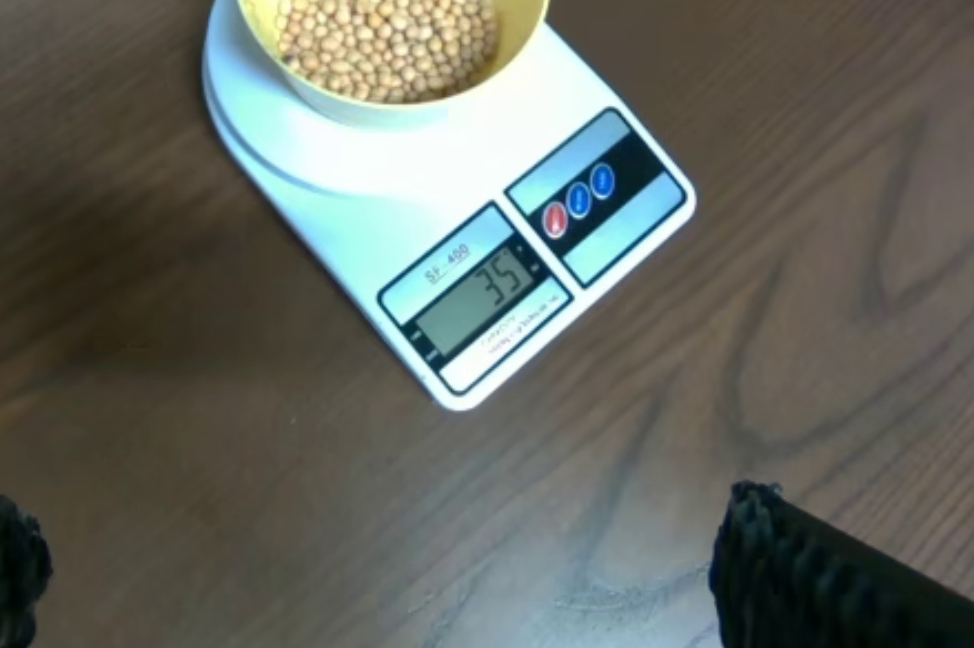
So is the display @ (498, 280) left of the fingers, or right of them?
Right.

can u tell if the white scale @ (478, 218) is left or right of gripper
Right.

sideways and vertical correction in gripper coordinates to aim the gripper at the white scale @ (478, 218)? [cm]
4.1cm right, 3.9cm down.

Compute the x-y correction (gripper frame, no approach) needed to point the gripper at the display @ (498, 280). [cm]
4.9cm right, 6.1cm down.

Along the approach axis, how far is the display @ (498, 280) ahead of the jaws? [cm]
Roughly 20.5cm.

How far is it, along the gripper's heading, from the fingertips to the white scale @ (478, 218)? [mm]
Roughly 220mm.

